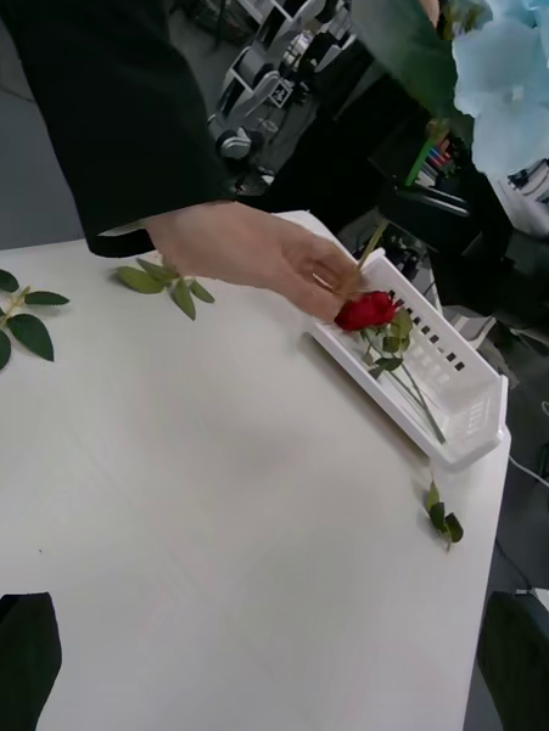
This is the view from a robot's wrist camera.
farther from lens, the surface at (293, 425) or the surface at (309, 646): the surface at (293, 425)
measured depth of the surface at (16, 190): 1737 mm
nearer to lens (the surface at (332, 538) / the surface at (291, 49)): the surface at (332, 538)
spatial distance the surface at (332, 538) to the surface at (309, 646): 131 mm
